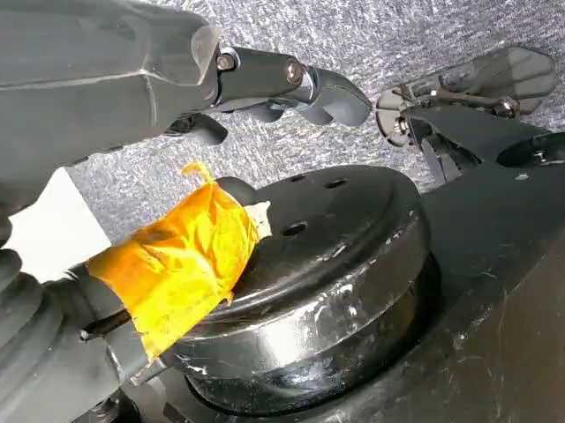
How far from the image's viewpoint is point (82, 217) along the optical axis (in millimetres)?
639

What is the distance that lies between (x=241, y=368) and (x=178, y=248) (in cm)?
3.2

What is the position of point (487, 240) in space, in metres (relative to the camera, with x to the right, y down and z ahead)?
(0.067, 0.009, 0.124)

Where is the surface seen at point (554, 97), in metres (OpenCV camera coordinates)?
(0.233, -0.098, 0.326)

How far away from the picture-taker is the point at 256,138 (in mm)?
465

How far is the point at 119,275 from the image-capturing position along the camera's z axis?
0.083 meters

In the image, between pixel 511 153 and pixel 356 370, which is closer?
pixel 356 370

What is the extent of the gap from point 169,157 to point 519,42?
428 millimetres

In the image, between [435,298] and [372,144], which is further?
[372,144]

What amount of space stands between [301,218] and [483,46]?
0.315 m

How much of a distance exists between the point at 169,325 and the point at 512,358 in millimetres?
98

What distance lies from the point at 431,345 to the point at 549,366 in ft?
0.178

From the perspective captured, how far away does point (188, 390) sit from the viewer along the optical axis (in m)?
0.115

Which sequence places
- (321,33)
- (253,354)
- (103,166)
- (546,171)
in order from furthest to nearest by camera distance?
1. (103,166)
2. (321,33)
3. (546,171)
4. (253,354)

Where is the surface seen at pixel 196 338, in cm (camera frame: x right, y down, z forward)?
(-2.1, 3.1, 9.0)

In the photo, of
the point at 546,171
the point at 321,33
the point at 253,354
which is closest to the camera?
the point at 253,354

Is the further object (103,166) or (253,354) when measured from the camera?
(103,166)

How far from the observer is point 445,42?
339mm

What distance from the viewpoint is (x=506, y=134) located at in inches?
7.85

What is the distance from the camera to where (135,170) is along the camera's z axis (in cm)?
58.7

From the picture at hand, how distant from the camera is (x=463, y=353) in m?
0.100

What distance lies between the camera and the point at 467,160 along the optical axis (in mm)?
210

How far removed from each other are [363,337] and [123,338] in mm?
55
